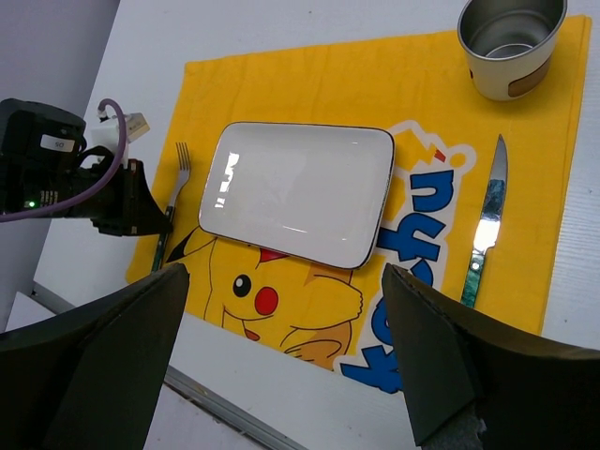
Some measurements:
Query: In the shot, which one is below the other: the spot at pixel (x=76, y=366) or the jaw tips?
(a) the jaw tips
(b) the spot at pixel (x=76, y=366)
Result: (b)
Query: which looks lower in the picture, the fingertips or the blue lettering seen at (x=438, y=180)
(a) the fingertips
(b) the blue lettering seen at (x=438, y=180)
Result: (a)
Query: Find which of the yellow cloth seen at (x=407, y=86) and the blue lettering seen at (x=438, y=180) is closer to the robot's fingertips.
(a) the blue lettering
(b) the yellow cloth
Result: (a)
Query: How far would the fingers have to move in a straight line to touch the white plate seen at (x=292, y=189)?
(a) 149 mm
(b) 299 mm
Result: (b)
